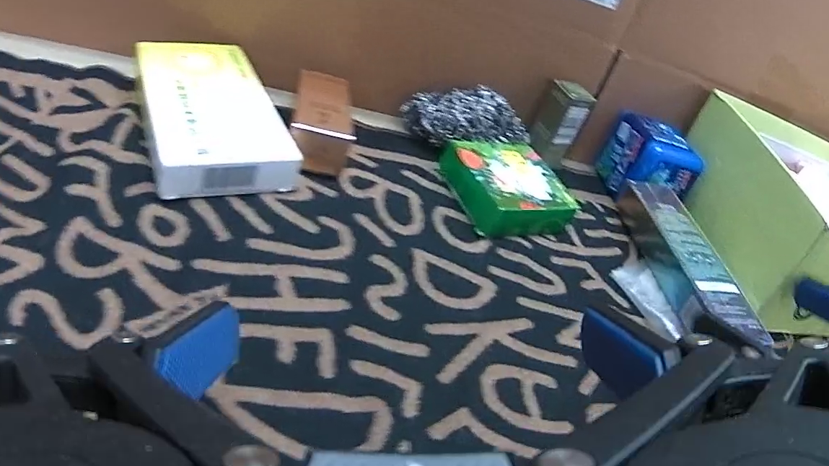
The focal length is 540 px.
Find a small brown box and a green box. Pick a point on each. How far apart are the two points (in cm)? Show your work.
Small brown box: pixel (319, 126), depth ≈ 26.5 cm
Green box: pixel (508, 191), depth ≈ 28.5 cm
Offset in the image plane ≈ 10.3 cm
Depth offset = 28.5 - 26.5 = 2.0 cm
Straight-line distance = √(offset in the image plane² + depth offset²) = √(10.3² + 2.0²) = 10.5 cm
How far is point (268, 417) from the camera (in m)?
0.16
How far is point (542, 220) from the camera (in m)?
0.29
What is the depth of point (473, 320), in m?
0.23
